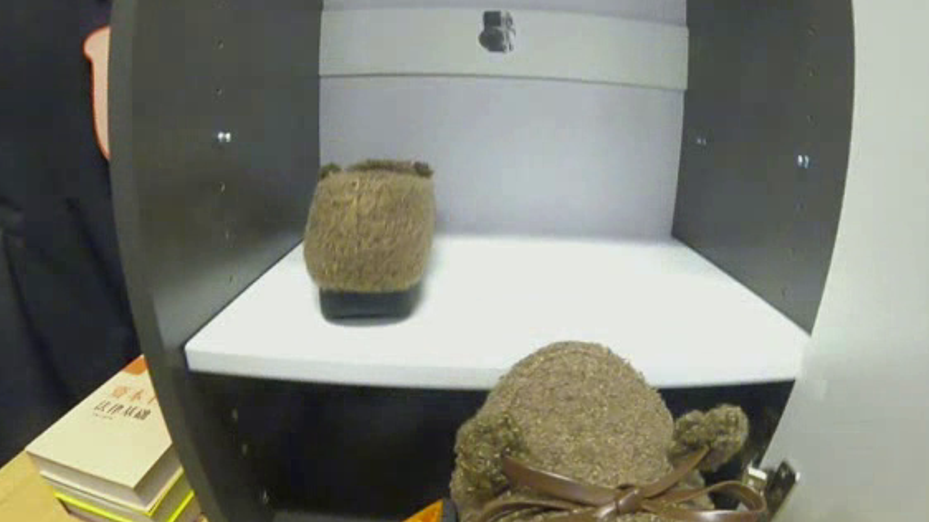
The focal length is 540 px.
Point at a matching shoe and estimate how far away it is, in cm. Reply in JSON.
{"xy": [372, 237], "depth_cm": 26.8}
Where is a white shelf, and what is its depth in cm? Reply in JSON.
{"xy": [584, 313], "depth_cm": 31.8}
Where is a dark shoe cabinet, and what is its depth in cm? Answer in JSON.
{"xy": [185, 162], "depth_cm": 23.8}
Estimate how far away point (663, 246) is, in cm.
46.6
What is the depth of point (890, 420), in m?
0.185
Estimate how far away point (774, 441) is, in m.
0.280
